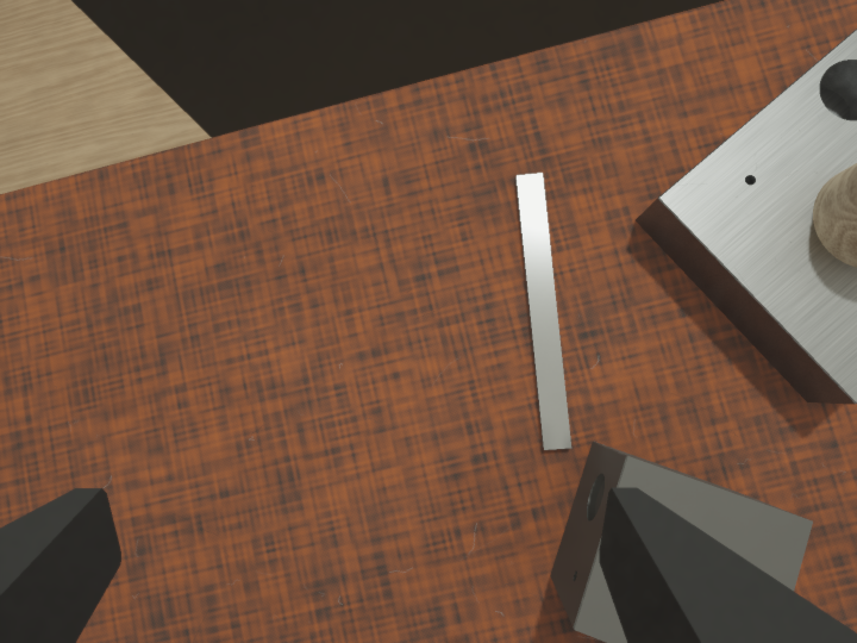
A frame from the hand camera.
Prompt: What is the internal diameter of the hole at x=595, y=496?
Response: 19 mm.

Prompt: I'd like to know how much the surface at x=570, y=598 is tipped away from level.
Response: 90°.

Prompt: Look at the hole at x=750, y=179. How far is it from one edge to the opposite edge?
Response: 4 mm.

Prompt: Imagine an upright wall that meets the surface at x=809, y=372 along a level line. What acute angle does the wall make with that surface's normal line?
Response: 90°.

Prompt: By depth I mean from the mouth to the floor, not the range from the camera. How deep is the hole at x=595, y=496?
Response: 3 mm.

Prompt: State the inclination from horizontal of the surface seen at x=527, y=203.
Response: 0°.

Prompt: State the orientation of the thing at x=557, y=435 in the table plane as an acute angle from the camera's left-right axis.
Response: 86°.

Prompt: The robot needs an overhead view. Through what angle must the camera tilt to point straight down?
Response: 8°.

